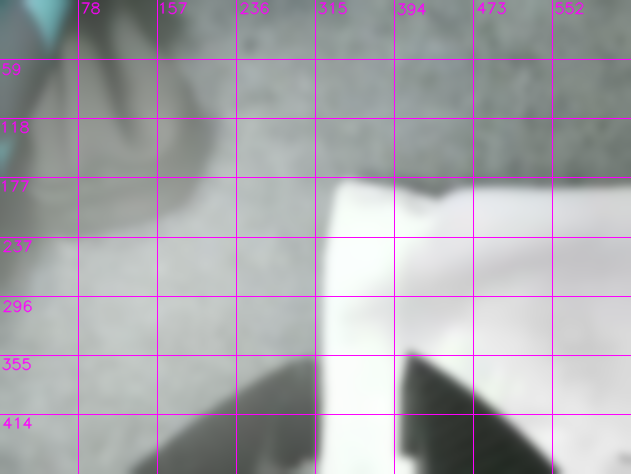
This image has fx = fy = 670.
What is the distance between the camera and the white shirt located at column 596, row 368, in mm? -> Depth: 190 millimetres.
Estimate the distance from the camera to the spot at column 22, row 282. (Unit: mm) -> 191 millimetres.
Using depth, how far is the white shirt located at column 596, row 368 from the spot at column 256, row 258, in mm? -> The distance is about 102 millimetres.
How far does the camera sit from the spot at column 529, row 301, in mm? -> It's about 189 millimetres away.
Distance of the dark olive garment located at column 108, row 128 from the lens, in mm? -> 166 millimetres.
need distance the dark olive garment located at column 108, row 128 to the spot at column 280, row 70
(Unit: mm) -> Close to 50 millimetres.
